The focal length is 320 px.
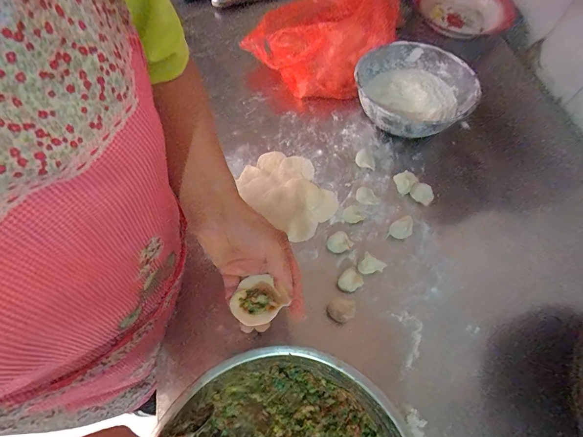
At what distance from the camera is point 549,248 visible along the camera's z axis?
570 millimetres

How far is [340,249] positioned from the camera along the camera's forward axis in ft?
1.704

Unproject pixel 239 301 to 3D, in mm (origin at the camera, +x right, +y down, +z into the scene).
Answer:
(-55, 88, 341)

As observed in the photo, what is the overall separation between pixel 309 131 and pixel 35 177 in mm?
520

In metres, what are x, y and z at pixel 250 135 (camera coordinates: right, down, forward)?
(-0.079, -0.160, 0.620)

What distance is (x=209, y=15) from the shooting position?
78.8 centimetres

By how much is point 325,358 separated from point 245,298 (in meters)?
0.110

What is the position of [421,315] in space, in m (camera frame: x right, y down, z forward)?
(0.192, 0.144, 0.477)

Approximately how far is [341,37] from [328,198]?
0.304m

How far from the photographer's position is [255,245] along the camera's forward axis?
0.318 metres

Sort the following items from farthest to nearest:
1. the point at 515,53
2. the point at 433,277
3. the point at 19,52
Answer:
the point at 515,53, the point at 433,277, the point at 19,52

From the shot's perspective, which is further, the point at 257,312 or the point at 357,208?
the point at 357,208

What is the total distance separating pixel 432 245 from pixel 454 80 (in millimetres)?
348

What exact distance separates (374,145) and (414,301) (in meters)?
0.303

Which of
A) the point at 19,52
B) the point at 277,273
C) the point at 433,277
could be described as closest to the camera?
the point at 19,52

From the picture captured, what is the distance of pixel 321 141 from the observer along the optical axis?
62.8 centimetres

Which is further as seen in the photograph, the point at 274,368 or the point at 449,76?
the point at 449,76

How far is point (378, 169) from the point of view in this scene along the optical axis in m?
0.594

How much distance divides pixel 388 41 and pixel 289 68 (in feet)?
0.645

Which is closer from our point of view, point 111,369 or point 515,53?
point 111,369

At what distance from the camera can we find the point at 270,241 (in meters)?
0.322

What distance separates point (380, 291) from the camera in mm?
496

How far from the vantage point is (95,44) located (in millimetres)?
181
